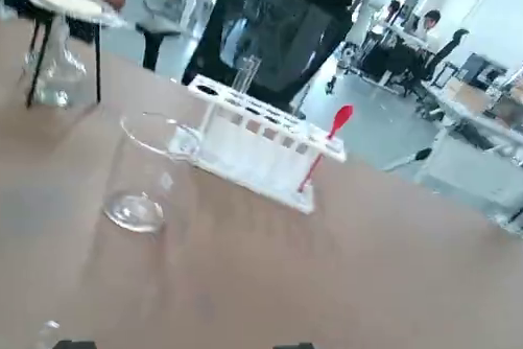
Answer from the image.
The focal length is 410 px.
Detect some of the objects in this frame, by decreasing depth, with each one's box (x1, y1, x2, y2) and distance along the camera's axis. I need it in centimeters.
- cardboard box: [445, 77, 493, 114], 230.1 cm
- black computer monitor: [458, 53, 507, 91], 225.0 cm
- white test tube rack: [188, 75, 347, 214], 55.3 cm
- red plastic spoon: [298, 106, 354, 192], 54.8 cm
- clear glass beaker: [103, 113, 200, 232], 35.6 cm

